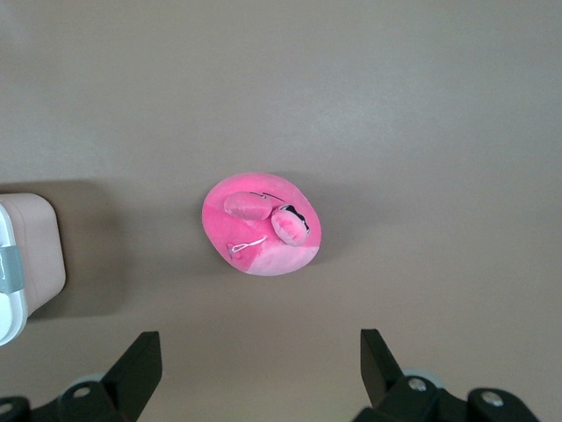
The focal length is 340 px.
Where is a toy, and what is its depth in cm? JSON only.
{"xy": [262, 224], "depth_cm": 43.8}
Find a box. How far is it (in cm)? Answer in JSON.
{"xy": [27, 255], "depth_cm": 47.1}
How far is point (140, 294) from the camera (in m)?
0.626
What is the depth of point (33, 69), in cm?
56.6
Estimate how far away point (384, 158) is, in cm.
56.9
